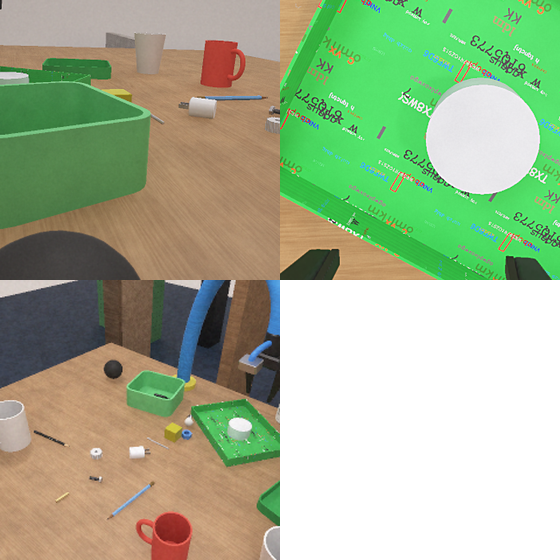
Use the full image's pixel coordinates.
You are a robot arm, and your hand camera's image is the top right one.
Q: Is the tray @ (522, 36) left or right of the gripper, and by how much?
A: Looks like 47 millimetres to the right.
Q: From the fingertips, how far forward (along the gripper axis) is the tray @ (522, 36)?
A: The tray @ (522, 36): 130 millimetres.
